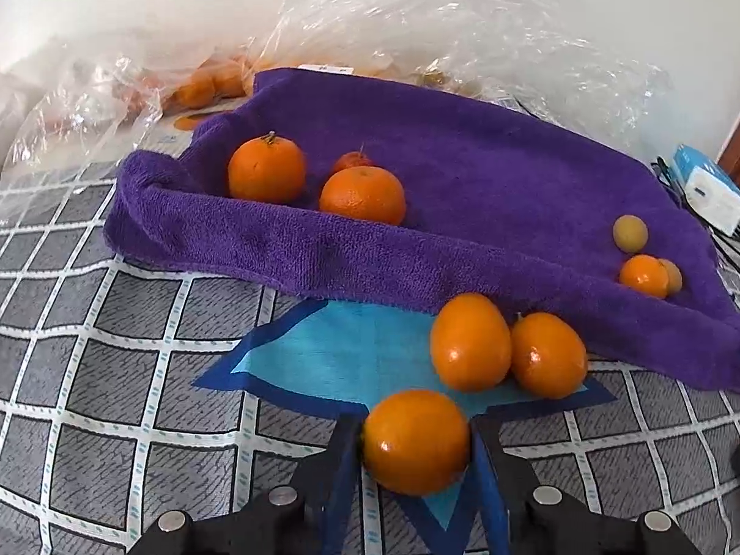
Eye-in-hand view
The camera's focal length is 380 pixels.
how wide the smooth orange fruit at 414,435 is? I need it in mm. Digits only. 32
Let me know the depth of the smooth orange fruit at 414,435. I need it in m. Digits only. 0.10
